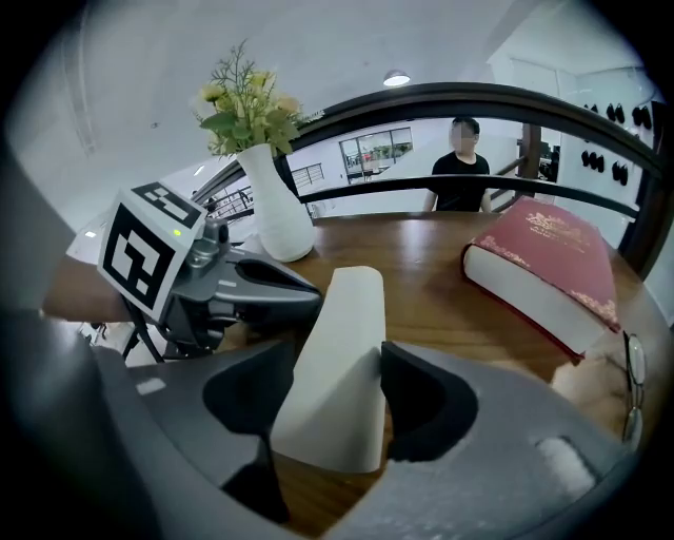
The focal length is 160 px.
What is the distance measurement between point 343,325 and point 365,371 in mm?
35

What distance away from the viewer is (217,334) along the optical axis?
0.408 feet

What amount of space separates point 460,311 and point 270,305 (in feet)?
0.589

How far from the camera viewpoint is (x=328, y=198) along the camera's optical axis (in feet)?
1.673

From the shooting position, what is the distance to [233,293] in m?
0.104

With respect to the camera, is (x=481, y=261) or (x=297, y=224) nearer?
(x=481, y=261)

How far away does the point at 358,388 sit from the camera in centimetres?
8.2

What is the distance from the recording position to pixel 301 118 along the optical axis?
0.220 metres

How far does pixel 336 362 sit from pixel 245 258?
0.132 metres

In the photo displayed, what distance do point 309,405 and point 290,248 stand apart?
23.6cm

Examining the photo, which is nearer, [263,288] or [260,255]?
[263,288]

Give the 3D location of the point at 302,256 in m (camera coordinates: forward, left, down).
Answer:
(0.294, 0.066, -0.015)

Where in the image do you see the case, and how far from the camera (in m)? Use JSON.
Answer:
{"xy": [343, 359], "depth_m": 0.096}

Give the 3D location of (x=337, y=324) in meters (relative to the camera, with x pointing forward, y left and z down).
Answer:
(0.112, 0.000, 0.044)

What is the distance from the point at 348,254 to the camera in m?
0.266

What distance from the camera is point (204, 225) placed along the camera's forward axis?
0.111m

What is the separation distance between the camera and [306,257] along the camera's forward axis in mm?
293

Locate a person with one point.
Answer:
[461, 159]

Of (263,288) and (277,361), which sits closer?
(277,361)
